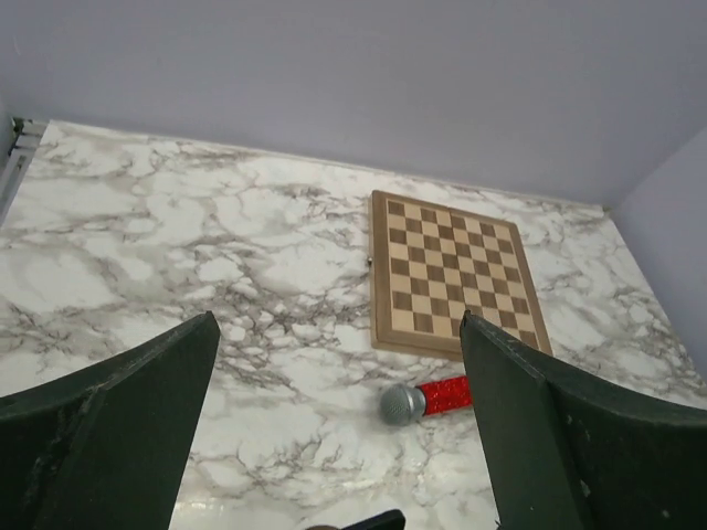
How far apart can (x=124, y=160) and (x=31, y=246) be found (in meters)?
0.188

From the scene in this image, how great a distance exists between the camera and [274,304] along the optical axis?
0.588 m

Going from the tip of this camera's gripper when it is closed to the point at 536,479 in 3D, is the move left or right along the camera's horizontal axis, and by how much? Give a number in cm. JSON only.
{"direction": "right", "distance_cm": 4.4}

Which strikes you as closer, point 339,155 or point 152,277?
point 152,277

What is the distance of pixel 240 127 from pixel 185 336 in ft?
2.176

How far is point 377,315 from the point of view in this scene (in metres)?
0.601

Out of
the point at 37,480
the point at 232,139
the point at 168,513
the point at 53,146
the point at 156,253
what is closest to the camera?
the point at 37,480

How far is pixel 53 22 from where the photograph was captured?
0.554 m

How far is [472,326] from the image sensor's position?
0.137 meters

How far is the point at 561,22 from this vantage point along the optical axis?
64.1cm

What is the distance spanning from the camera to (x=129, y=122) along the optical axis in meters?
0.681

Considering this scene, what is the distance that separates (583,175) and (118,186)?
2.908ft

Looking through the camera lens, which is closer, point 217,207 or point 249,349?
point 249,349

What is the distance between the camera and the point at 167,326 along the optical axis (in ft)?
1.725

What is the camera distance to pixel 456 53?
2.170 feet

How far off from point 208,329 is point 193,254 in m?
0.483

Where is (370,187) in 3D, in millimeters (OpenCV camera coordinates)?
(26, -151, 785)

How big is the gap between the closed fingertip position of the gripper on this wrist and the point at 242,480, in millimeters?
387

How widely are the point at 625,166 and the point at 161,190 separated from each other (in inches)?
35.89

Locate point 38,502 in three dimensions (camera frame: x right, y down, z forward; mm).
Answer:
(-50, 36, 67)

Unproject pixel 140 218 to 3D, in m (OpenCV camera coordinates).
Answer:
(-0.301, -0.073, 0.600)

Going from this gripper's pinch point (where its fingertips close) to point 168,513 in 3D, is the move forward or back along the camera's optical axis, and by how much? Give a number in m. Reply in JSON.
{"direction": "back", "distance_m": 0.036}

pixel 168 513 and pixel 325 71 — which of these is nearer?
pixel 168 513

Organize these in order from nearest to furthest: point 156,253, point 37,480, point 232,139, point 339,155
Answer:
point 37,480, point 156,253, point 232,139, point 339,155

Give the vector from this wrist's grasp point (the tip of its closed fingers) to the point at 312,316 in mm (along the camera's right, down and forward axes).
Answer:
(-54, 45, 446)

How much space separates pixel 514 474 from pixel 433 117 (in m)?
0.728

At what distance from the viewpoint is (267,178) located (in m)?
0.719
